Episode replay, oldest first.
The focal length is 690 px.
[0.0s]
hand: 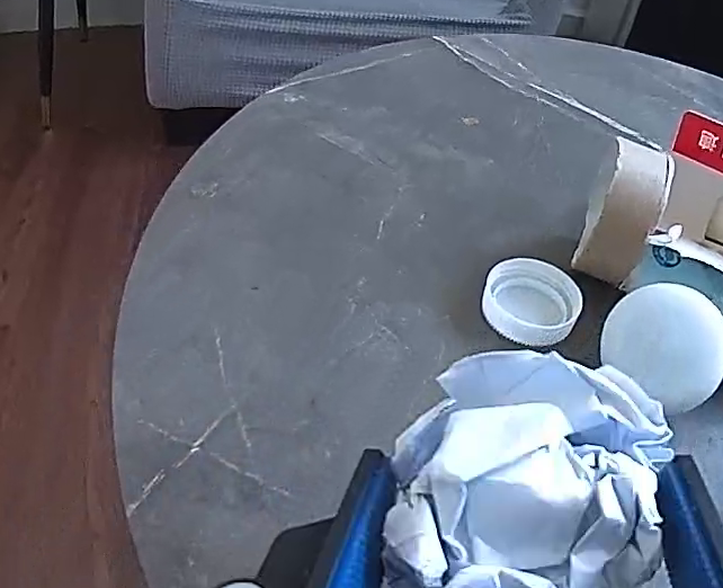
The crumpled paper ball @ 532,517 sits 9.4 centimetres from the camera.
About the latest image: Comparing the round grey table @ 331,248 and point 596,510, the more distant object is the round grey table @ 331,248.
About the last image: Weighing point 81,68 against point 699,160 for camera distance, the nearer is point 699,160.
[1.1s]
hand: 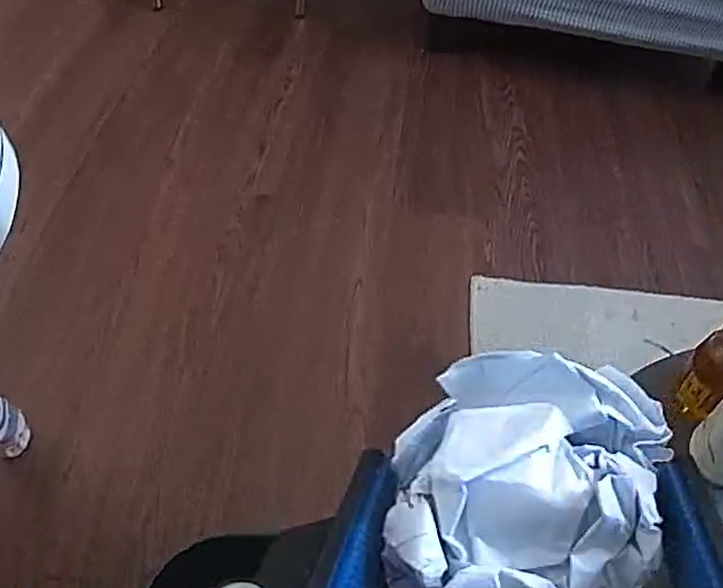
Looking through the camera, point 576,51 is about 121.9 centimetres away.
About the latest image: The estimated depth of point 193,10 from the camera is 123.8 centimetres.
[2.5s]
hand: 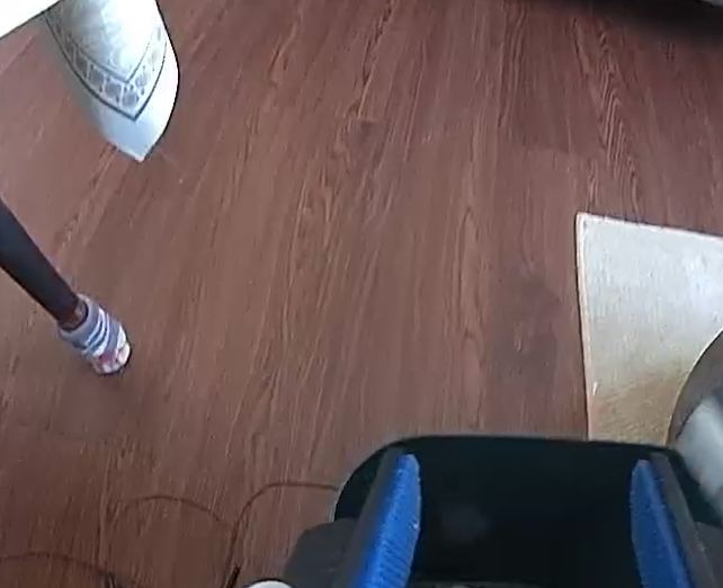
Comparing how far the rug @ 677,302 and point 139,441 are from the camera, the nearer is point 139,441.
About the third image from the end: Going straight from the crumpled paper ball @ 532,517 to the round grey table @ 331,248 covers 14.9 centimetres.
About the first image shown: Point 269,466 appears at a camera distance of 17.0 centimetres.
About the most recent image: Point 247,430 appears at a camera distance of 65.6 centimetres.
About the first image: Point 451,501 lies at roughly 9.8 centimetres from the camera.
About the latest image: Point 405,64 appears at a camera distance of 98.3 centimetres.
